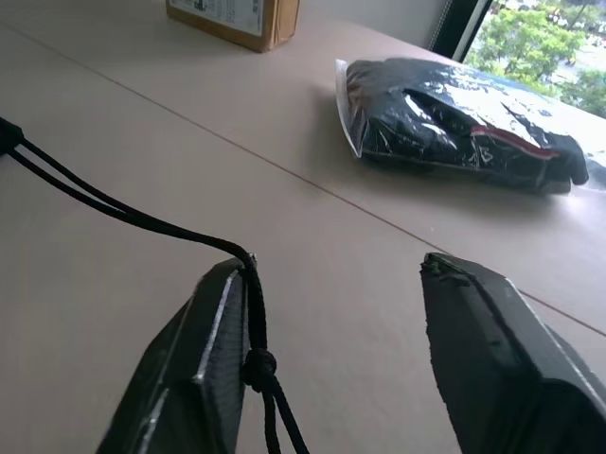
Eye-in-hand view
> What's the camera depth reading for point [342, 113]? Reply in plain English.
It's about 32.0 cm away.
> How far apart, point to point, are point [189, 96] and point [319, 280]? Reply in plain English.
Straight line: 21.9 cm.
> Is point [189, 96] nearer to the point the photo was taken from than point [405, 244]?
No
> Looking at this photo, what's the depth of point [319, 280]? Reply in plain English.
Its depth is about 21.7 cm.
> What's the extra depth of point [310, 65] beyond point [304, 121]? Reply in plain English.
It's 8.9 cm farther away.
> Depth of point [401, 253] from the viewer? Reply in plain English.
Roughly 24.8 cm.
